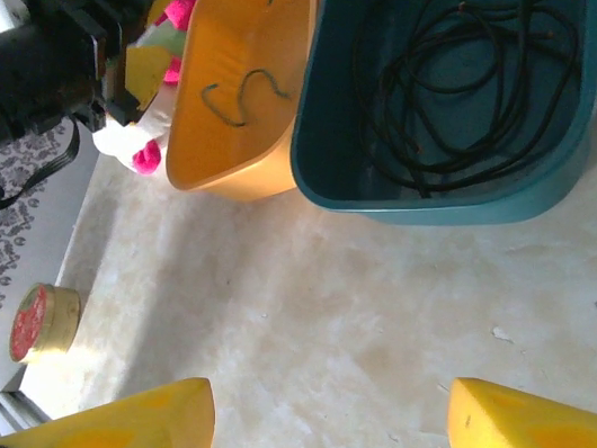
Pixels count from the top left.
Mirror this picture across its horizontal midline: is the plush toy seen at (139, 144) now left or right of centre? left
When the plush toy seen at (139, 144) is dragged toward the photo's centre, which side of it leads, right or left? right
